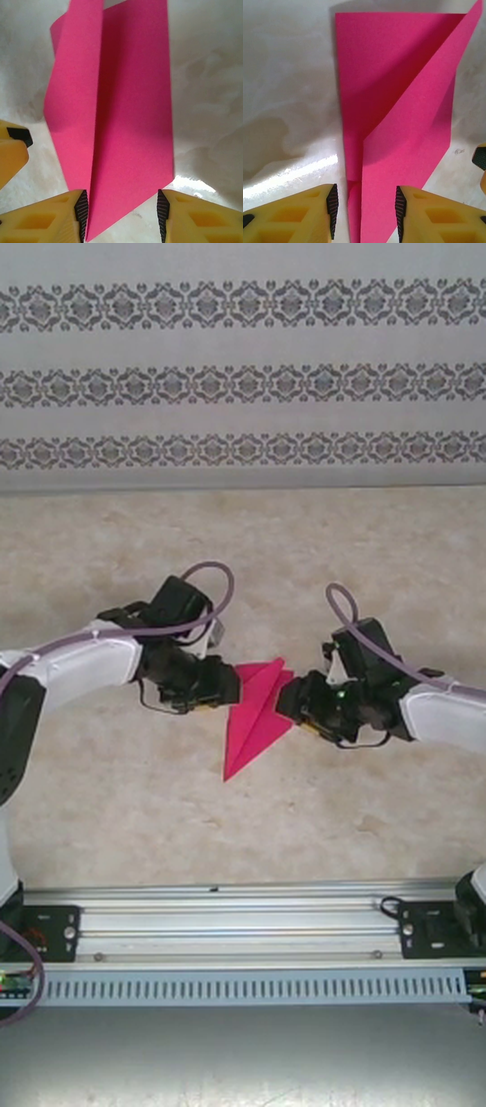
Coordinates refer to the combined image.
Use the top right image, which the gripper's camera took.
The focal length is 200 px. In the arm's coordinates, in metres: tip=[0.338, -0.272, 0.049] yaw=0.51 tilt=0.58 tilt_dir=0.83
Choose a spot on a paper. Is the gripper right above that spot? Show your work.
Paper: at (384, 212)
Where the gripper would land: (337, 165)
Error right in the image ≈ 0.034 m
Error up in the image ≈ -0.045 m
Image right, in the arm's axes = (cos(yaw), sin(yaw)) = (cos(0.51), sin(0.51)) = (0.873, 0.488)
Image up, in the arm's axes = (-sin(yaw), cos(yaw)) = (-0.488, 0.873)
Move = error right × image right + error up × image up = 0.034 × (0.873, 0.488) + (-0.045) × (-0.488, 0.873) = (0.052, -0.023) m
New position = tip + move = (0.338, -0.272) + (0.052, -0.023) = (0.390, -0.295) m
Distance to move = √(0.052² + (-0.023)²) = 0.057 m
Lined up (within 0.02 m)? 0.057 ≥ 0.02, so no
